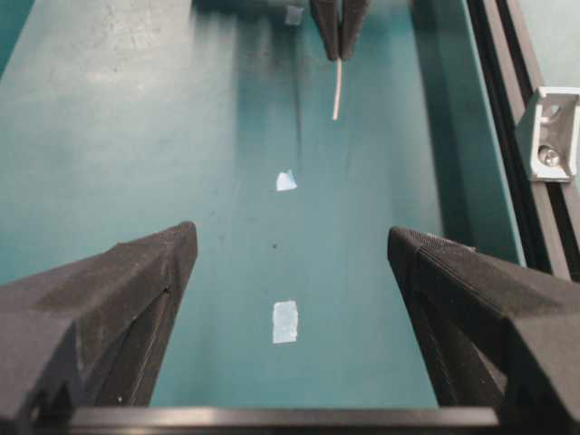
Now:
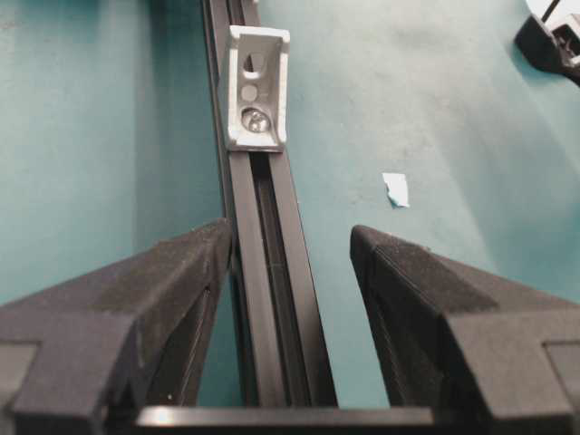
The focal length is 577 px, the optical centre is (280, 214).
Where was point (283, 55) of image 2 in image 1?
[577, 108]
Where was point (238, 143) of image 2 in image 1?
[539, 176]
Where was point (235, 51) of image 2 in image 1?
[540, 106]
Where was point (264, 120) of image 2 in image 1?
[557, 157]
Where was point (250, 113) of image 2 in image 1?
[545, 151]
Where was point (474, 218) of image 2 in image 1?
out of view
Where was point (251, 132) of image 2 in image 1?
[546, 166]
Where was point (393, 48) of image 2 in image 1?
out of view
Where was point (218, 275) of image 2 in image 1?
on the gripper
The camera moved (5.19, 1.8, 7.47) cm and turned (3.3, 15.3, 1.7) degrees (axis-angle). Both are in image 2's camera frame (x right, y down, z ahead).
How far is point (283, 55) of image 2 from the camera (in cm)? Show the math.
Same point in image 1: (577, 108)
Lens distortion: small
With the camera's turn undone = (577, 108) rotated by (-3.3, -15.3, -1.7) degrees = (398, 144)
Parallax in x = 398 − 283 = 115 px
Pixels from centre = 398 − 280 = 118 px
Depth = (focal length × move right − pixels from centre × move ahead) / parallax = (577 × 5.19 − 118 × 7.47) / 115 = (2994.63 − 881.46) / 115 = 2113.17 / 115 = 18.4 cm
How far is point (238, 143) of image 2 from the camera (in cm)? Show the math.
Same point in image 1: (539, 176)
Lens distortion: small
With the camera's turn undone = (539, 176) rotated by (-3.3, -15.3, -1.7) degrees = (369, 206)
Parallax in x = 369 − 238 = 131 px
Pixels from centre = 369 − 280 = 89 px
Depth = (focal length × move right − pixels from centre × move ahead) / parallax = (577 × 5.19 − 89 × 7.47) / 131 = (2994.63 − 664.83) / 131 = 2329.8 / 131 = 17.8 cm
